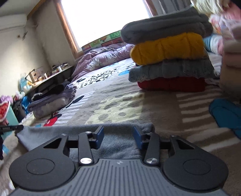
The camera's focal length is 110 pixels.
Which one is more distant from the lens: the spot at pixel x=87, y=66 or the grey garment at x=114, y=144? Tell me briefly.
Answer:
the spot at pixel x=87, y=66
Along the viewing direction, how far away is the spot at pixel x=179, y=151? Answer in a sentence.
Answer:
It's 61 millimetres away.
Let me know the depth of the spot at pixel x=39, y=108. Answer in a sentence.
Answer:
The camera is 446 millimetres from the spot at pixel x=39, y=108.
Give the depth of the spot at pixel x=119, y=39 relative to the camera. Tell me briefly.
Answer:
1468 millimetres, roughly.
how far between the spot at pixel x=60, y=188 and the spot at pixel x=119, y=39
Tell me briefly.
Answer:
Best guess: 1724 millimetres.
